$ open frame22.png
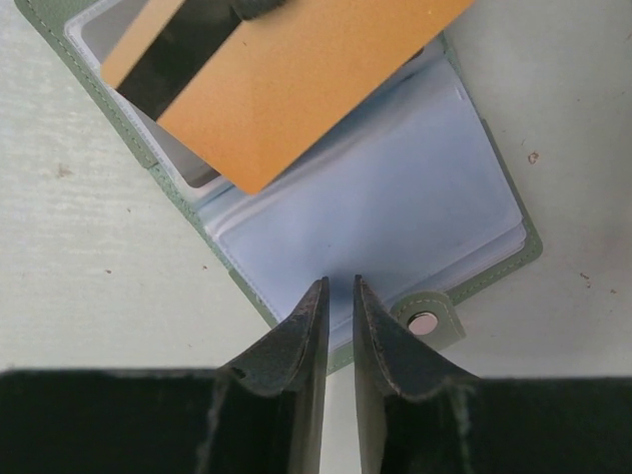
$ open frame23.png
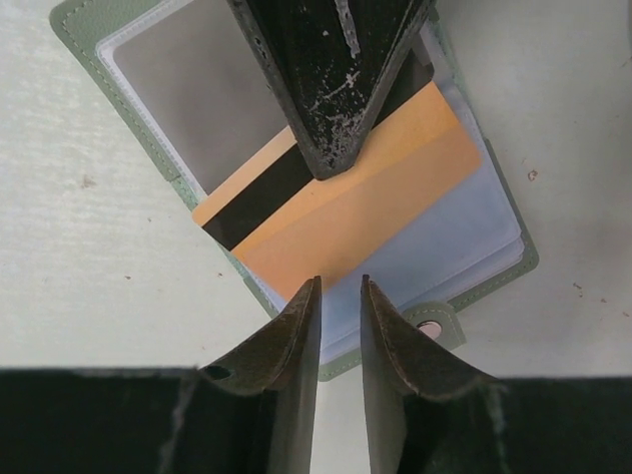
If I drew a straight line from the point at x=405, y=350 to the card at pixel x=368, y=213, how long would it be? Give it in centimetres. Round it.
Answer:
7 centimeters
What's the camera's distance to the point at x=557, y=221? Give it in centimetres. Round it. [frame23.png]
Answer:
17 centimeters
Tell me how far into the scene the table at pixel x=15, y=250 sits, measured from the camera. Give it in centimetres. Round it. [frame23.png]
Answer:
16 centimeters
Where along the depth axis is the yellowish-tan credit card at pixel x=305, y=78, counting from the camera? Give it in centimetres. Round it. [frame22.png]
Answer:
11 centimeters
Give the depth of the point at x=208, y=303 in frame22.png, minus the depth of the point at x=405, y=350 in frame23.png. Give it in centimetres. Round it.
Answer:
8 centimeters
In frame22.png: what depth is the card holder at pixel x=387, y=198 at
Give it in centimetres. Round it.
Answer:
14 centimeters
